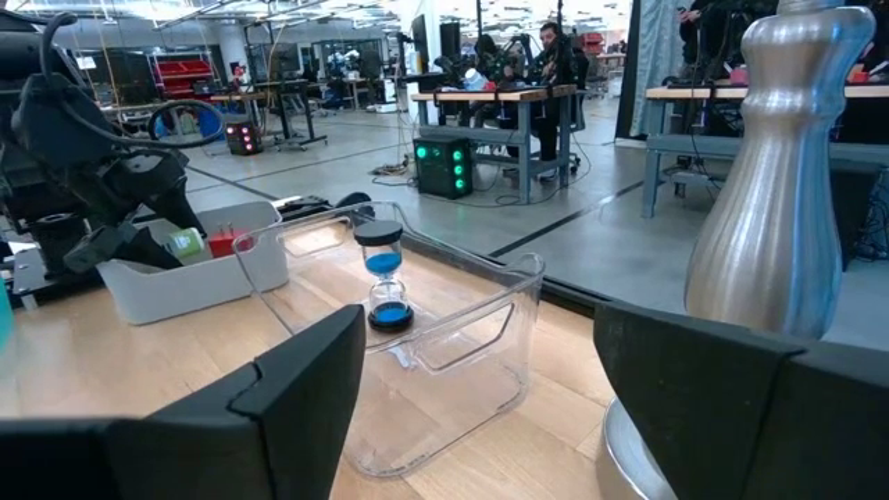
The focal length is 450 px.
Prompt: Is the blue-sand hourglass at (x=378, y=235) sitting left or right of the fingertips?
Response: Left, that's it.

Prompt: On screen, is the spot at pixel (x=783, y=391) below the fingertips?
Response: Yes.

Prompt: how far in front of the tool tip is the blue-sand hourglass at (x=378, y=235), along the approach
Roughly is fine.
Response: 0.29 m or so.

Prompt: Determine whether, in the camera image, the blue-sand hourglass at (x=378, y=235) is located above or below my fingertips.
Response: In the camera image, the blue-sand hourglass at (x=378, y=235) is above the fingertips.

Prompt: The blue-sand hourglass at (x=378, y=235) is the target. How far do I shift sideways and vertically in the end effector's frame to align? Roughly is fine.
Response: Move the gripper 0.07 m to the left and 0.08 m down.

